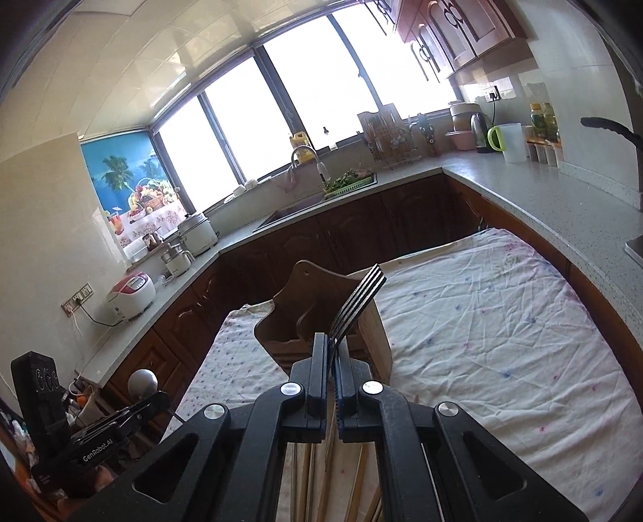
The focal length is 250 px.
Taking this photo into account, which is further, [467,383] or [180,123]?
[180,123]

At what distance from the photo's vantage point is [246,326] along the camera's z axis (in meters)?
0.611

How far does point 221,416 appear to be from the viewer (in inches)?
2.51

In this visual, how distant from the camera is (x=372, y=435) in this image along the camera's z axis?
0.069 meters

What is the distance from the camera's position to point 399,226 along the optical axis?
1251mm

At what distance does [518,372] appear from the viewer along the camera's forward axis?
0.221m

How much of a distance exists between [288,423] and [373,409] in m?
0.029

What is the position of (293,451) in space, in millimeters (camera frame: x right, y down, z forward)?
(-44, 234, 267)

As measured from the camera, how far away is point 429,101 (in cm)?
140.0

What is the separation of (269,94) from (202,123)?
0.691m

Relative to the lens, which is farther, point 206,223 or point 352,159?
point 206,223

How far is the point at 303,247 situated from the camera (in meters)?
1.412

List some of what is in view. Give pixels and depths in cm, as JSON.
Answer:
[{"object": "silver four-tined metal fork", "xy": [360, 299], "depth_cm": 11.3}]

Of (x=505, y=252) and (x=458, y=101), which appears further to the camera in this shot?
(x=458, y=101)

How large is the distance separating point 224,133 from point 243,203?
70.7 cm

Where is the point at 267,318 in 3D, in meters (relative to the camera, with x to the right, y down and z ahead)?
(-0.081, 0.058, 0.331)

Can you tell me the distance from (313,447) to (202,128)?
2.456 metres

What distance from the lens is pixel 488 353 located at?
0.891ft
